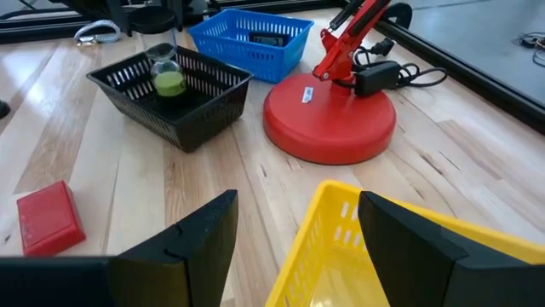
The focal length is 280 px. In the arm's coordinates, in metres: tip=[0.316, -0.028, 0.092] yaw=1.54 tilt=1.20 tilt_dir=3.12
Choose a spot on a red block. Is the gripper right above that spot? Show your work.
Red block: pixel (52, 230)
Spot straight below the gripper: (295, 265)
Gap right in the picture ~ -0.179 m
Gap up in the picture ~ 0.047 m
Picture right, in the arm's axes = (cos(yaw), sin(yaw)) = (cos(1.54), sin(1.54)) = (0.031, 1.000)
Picture up, in the arm's axes = (-sin(yaw), cos(yaw)) = (-1.000, 0.031)
Move = gap right * picture right + gap up * picture up = -0.179 * (0.031, 1.000) + 0.047 * (-1.000, 0.031) = (-0.053, -0.178) m
Goal = tip + move = (0.316, -0.028) + (-0.053, -0.178) = (0.263, -0.206) m
Length of the move = sqrt((-0.053)**2 + (-0.178)**2) = 0.186 m
Lined up (within 0.02 m)? 0.186 >= 0.02, so no
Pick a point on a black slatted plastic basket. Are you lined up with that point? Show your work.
Black slatted plastic basket: pixel (190, 120)
Spot straight below the gripper: (295, 265)
Gap right in the picture ~ -0.086 m
Gap up in the picture ~ 0.137 m
Picture right, in the arm's axes = (cos(yaw), sin(yaw)) = (cos(1.54), sin(1.54)) = (0.031, 1.000)
Picture up, in the arm's axes = (-sin(yaw), cos(yaw)) = (-1.000, 0.031)
Move = gap right * picture right + gap up * picture up = -0.086 * (0.031, 1.000) + 0.137 * (-1.000, 0.031) = (-0.140, -0.082) m
Goal = tip + move = (0.316, -0.028) + (-0.140, -0.082) = (0.176, -0.110) m
Length of the move = sqrt((-0.140)**2 + (-0.082)**2) = 0.162 m
Lined up (within 0.02 m)? 0.162 >= 0.02, so no
